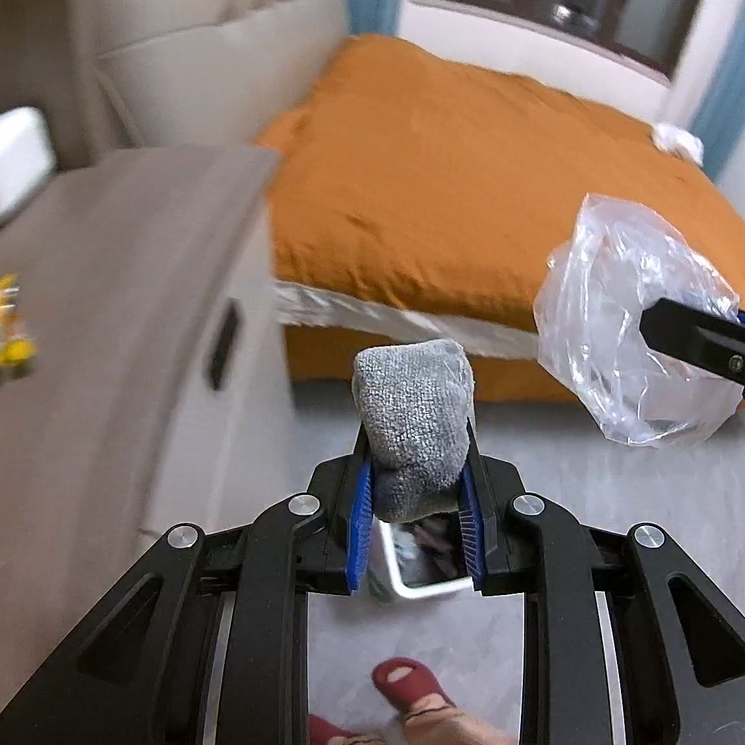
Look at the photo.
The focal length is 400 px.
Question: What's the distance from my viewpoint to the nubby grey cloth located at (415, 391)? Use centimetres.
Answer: 10.3 centimetres

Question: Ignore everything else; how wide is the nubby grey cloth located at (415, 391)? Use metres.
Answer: 0.025 metres

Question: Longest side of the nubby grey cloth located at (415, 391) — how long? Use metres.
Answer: 0.046 metres

